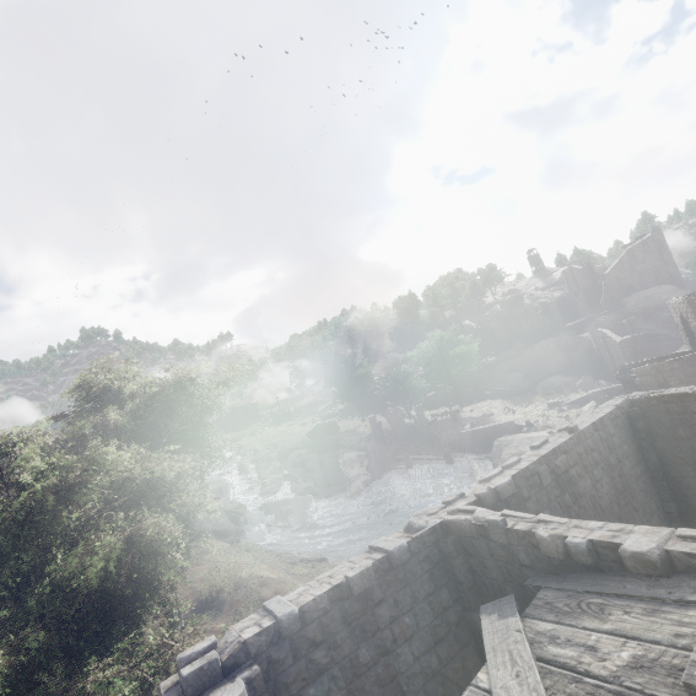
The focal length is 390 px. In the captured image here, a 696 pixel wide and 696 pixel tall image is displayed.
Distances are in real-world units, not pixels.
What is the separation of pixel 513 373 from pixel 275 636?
2622 inches

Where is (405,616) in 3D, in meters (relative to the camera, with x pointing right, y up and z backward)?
(1.14, -5.32, -8.00)

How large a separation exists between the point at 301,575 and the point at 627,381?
1281 inches

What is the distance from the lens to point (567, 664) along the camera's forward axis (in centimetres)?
524

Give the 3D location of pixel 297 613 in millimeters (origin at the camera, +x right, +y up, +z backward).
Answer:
(-870, -4551, -6924)

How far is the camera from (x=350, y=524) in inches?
1513

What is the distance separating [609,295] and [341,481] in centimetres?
5551

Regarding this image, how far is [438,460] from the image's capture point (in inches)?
1811

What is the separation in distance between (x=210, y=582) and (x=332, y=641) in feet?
52.9

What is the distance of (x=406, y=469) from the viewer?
47.4 m

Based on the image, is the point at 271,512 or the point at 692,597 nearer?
the point at 692,597

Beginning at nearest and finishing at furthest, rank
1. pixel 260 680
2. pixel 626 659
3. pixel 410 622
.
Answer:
pixel 626 659 → pixel 260 680 → pixel 410 622

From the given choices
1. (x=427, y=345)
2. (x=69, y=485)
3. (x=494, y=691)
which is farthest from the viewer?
(x=427, y=345)

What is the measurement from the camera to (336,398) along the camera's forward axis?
68.7 meters

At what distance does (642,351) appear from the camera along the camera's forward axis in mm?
47276

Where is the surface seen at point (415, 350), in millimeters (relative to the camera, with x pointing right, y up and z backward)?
(11038, -412, -64626)

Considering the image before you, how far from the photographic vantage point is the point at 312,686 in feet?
22.4

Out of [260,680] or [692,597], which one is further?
[260,680]

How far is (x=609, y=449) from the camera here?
42.3ft

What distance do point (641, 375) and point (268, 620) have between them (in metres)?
36.9

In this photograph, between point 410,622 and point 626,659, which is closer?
point 626,659

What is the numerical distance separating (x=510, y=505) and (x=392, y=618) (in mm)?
4187

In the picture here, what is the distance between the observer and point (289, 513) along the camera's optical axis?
4189cm
